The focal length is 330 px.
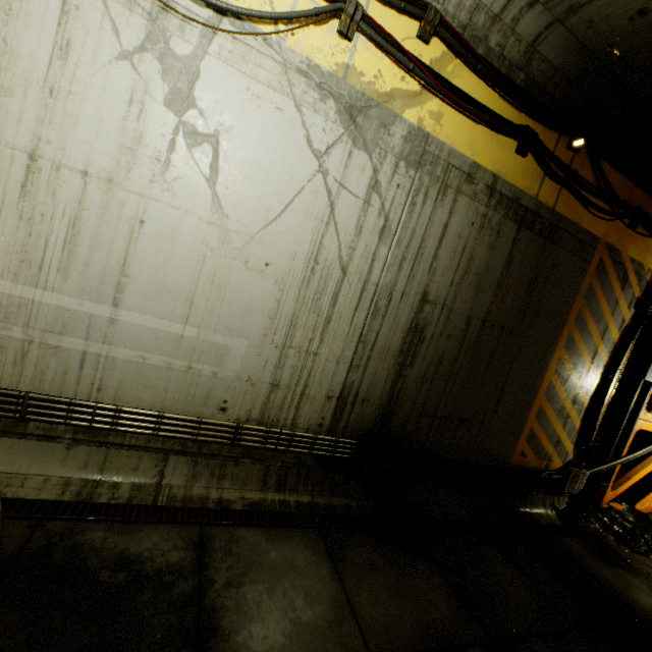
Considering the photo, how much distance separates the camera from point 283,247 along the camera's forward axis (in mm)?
4031

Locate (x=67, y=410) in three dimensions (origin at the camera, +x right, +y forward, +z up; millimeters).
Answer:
(-2845, 3592, -926)

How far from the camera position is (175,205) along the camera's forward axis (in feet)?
11.7

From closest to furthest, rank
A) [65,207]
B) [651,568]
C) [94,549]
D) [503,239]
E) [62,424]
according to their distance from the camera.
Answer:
[94,549] < [65,207] < [62,424] < [503,239] < [651,568]

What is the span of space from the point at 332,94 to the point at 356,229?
61.8 inches

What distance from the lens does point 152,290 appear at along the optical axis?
366 cm

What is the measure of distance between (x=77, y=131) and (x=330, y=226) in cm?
274

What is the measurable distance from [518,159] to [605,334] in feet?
13.2

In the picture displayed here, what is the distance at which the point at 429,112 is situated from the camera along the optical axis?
14.1 ft

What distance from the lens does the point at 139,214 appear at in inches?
137

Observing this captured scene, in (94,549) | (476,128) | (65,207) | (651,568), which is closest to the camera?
(94,549)

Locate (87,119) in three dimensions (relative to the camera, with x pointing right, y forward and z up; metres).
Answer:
(-2.33, 3.17, 2.01)

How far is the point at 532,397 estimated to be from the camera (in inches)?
239

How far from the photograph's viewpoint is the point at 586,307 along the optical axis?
6043 mm

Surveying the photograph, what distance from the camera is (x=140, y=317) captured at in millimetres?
3672

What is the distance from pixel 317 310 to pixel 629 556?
7.66m

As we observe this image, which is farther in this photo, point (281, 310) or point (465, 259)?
point (465, 259)

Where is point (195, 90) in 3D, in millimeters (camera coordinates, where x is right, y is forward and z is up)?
(-1369, 3408, 2466)

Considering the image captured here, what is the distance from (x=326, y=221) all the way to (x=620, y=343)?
6.61 metres

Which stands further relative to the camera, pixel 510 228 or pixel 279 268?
pixel 510 228

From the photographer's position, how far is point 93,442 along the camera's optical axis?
378cm

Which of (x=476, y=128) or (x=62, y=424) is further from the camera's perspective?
(x=476, y=128)

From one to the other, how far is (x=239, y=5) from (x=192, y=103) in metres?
1.12
